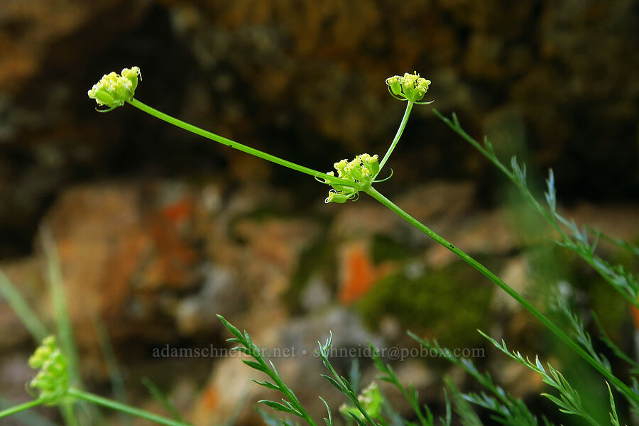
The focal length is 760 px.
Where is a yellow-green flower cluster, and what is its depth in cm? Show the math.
Location: (50, 371)
Edge pixels: (47, 337), (54, 404)
Apparent size = sqrt((54 - 47)**2 + (404 - 337)**2) = 67 px
Actual size ~ 1.6 cm
Distance from the camera = focal length * actual size / apparent size = 760 * 1.6 / 67 = 18.1 cm
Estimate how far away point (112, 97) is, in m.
0.136
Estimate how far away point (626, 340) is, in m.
0.253
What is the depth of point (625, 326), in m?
0.253
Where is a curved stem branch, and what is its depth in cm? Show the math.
Location: (237, 145)
Edge pixels: (130, 103), (358, 188)
Apparent size = sqrt((358 - 130)**2 + (188 - 103)**2) = 243 px
Actual size ~ 4.0 cm
Distance from the camera = focal length * actual size / apparent size = 760 * 4.0 / 243 = 12.5 cm
